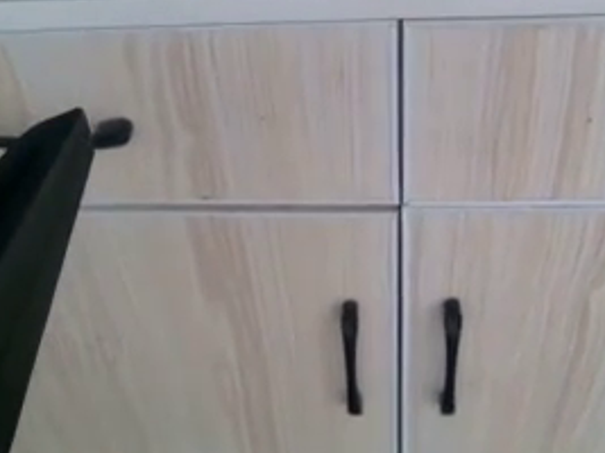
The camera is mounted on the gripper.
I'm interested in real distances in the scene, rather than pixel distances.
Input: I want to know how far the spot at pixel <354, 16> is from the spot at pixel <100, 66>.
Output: 13.6 centimetres
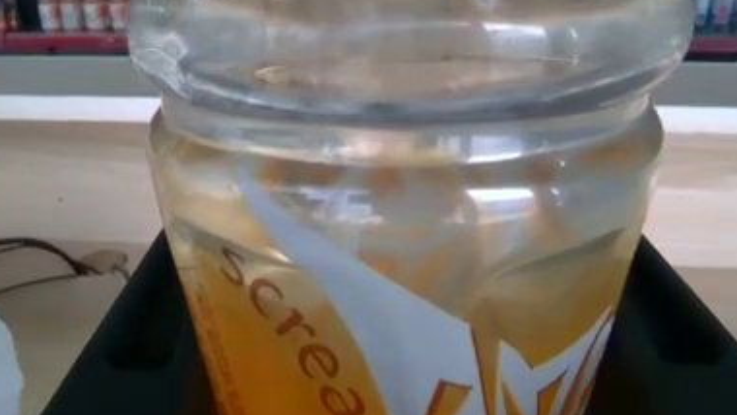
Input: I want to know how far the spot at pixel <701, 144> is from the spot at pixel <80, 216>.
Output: 50.8 centimetres
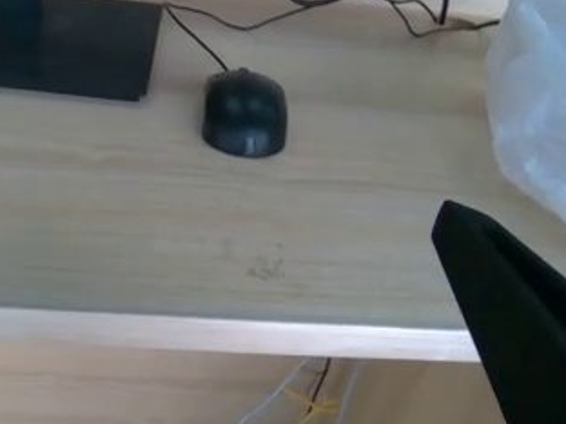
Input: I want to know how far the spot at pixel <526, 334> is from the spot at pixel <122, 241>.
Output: 17.4 centimetres
